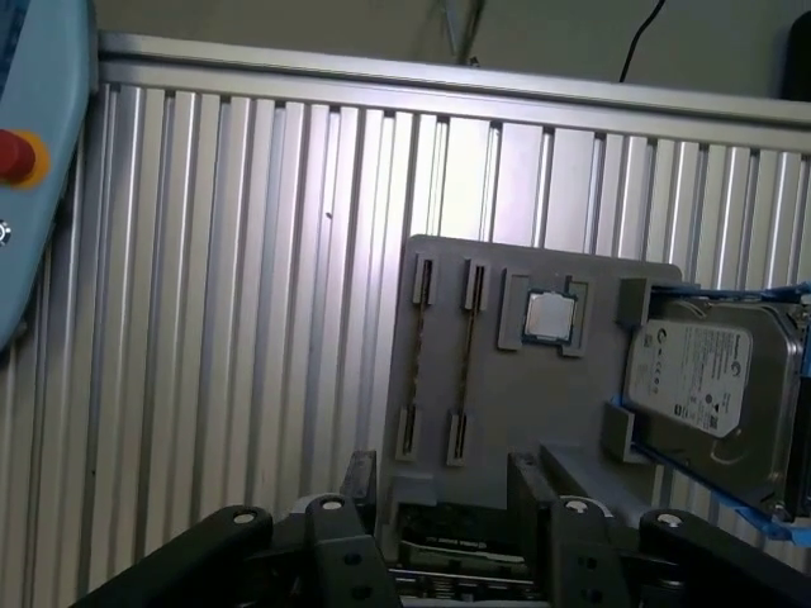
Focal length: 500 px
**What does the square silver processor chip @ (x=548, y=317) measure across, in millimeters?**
34mm

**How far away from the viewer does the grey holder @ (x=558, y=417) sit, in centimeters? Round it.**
37cm

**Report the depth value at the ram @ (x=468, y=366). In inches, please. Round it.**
14in

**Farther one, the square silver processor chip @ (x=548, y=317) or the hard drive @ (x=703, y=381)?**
The square silver processor chip

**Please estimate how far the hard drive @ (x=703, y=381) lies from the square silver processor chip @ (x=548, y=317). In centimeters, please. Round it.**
11cm

